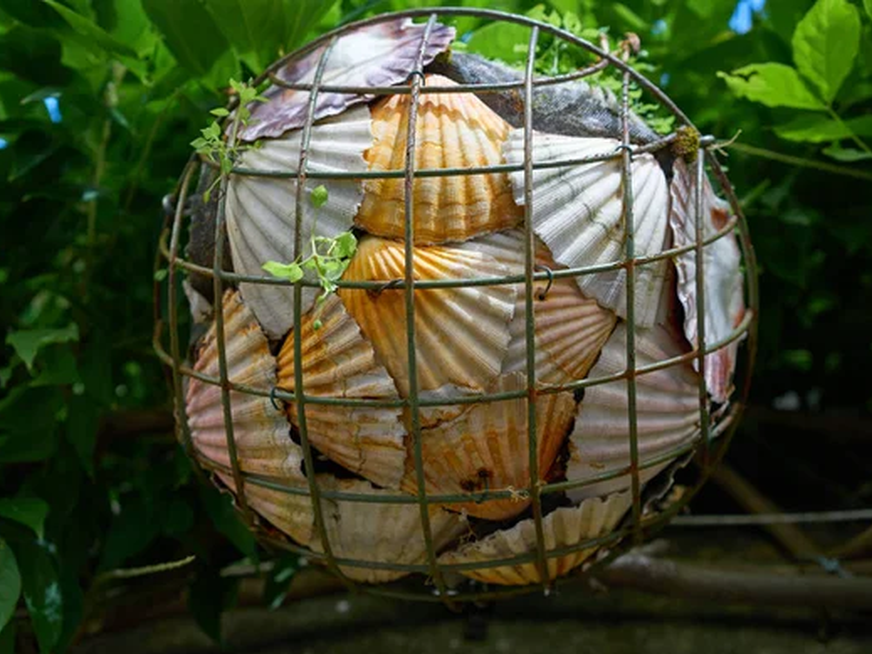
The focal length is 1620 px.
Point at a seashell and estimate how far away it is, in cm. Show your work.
Location: (247, 421)
Edge pixels: (227, 293), (294, 538)
Apparent size = sqrt((294 - 227)^2 + (538 - 293)^2) = 254 px
Real size ≈ 14.6 cm
Depth = focal length * real size / apparent size = 1620 * 14.6 / 254 = 93.1 cm
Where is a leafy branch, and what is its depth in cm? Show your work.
Location: (320, 258)
Edge pixels: (313, 327), (326, 189)
Apparent size = sqrt((326 - 313)^2 + (327 - 189)^2) = 139 px
Real size ≈ 7.4 cm
Depth = focal length * real size / apparent size = 1620 * 7.4 / 139 = 86.2 cm
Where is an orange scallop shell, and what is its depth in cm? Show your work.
Location: (439, 148)
Edge pixels: (430, 74), (444, 241)
Apparent size = sqrt((444 - 430)^2 + (241 - 74)^2) = 168 px
Real size ≈ 9.1 cm
Depth = focal length * real size / apparent size = 1620 * 9.1 / 168 = 87.8 cm
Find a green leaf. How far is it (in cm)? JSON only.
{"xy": [842, 130], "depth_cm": 111.5}
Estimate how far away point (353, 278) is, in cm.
87.7
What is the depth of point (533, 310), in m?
0.87
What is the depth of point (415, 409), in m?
0.86
